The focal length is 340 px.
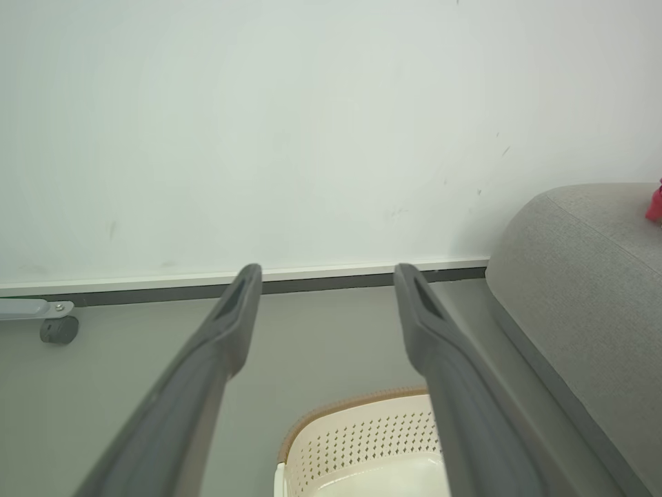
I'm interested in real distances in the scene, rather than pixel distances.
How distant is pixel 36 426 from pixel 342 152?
688 millimetres

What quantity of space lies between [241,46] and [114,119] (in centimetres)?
23.4

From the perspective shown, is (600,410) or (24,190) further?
(24,190)

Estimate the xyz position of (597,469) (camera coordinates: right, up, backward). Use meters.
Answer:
(0.424, -0.351, -0.493)

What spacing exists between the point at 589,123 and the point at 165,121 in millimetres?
829

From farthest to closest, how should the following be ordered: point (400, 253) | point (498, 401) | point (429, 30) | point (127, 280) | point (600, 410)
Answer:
point (400, 253) > point (127, 280) > point (429, 30) > point (600, 410) > point (498, 401)

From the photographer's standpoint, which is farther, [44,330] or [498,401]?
[44,330]

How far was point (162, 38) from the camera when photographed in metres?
0.486

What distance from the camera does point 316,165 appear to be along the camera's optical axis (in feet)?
2.078

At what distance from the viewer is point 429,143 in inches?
25.67

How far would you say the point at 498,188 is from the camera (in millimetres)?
739

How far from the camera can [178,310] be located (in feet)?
2.326

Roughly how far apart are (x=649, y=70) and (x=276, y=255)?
85.0cm

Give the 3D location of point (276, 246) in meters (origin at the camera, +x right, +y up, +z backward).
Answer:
(-0.115, 0.004, -0.712)

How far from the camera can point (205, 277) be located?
70.9 centimetres

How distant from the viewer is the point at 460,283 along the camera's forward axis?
33.60 inches

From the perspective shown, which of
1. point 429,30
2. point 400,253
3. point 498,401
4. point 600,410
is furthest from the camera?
point 400,253

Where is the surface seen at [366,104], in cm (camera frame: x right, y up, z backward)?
(6.4, 25.3, -59.3)

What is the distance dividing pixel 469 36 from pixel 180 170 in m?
0.547

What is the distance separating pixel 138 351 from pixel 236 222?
0.310 m

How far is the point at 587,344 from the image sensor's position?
0.475m

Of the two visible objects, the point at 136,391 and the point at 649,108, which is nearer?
the point at 136,391

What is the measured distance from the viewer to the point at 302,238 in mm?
712
